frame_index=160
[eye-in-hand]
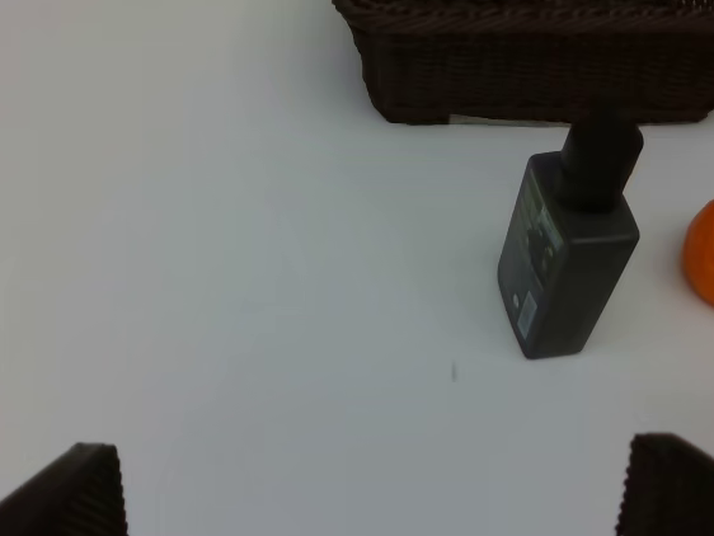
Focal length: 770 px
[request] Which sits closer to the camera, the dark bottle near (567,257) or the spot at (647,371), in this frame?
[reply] dark bottle near (567,257)
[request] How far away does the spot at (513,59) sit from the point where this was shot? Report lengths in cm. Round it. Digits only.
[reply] 49
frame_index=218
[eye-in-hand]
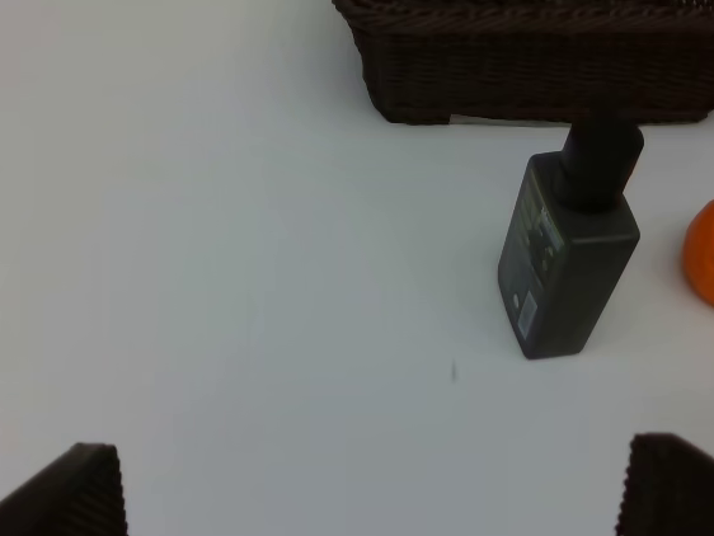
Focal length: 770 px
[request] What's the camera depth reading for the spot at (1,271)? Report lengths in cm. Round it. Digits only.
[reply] 46
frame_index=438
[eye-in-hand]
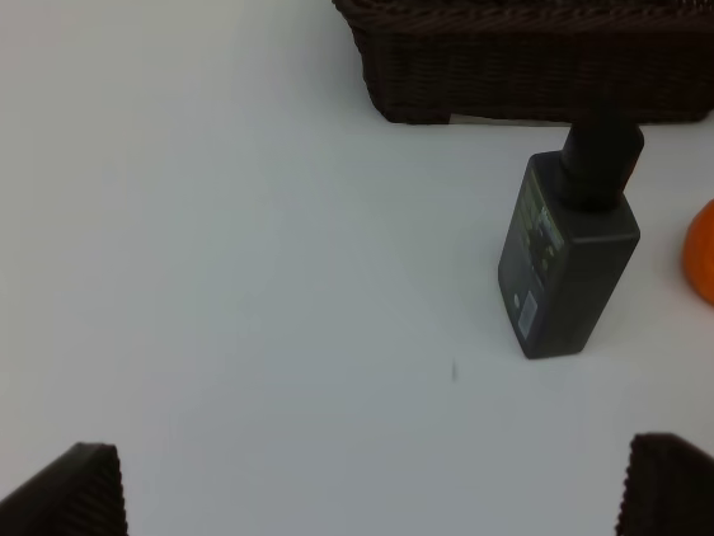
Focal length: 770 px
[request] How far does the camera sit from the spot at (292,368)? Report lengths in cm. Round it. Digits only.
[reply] 43
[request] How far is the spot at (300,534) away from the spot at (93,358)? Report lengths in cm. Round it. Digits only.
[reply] 15
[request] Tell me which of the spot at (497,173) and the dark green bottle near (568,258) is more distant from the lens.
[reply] spot at (497,173)
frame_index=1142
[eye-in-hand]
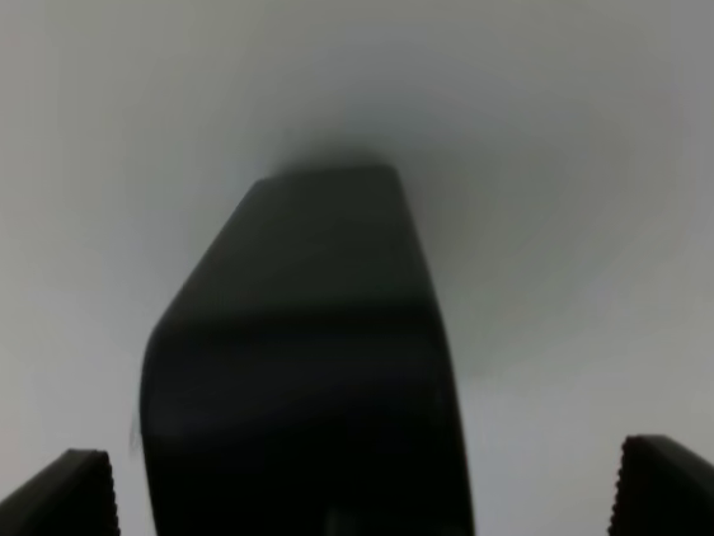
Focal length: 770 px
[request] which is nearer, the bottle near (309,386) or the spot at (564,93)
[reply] bottle near (309,386)
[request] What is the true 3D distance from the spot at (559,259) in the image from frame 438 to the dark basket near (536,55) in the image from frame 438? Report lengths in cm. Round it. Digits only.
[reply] 17
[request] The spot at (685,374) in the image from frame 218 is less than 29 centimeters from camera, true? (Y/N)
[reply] N
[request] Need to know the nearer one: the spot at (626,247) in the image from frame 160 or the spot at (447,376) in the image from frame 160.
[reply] spot at (626,247) in the image from frame 160
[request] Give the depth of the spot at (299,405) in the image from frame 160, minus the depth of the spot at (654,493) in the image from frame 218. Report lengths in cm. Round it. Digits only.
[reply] 31
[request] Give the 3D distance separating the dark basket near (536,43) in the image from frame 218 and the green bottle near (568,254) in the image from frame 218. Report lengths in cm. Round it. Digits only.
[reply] 17
